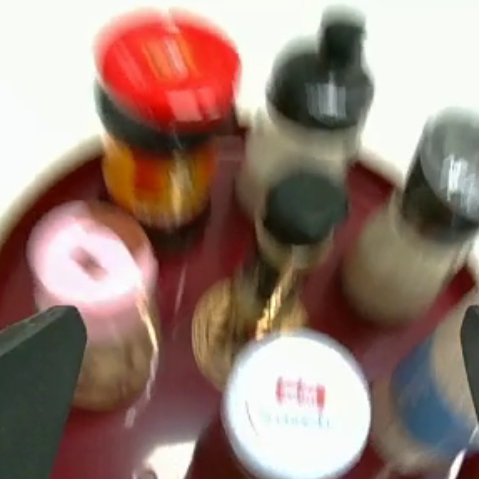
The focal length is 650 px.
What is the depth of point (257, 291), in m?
0.353
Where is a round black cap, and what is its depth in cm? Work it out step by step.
Position in the image: (307, 206)
Edges: (274, 237), (331, 180)
Apparent size = sqrt((331 - 274)**2 + (237 - 180)**2) = 81 px
Real size ~ 3.8 cm
Depth = focal length * real size / apparent size = 650 * 3.8 / 81 = 30.5 cm
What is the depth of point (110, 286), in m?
0.258
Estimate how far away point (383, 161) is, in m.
0.477
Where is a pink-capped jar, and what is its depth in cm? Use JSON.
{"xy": [92, 261], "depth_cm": 26.1}
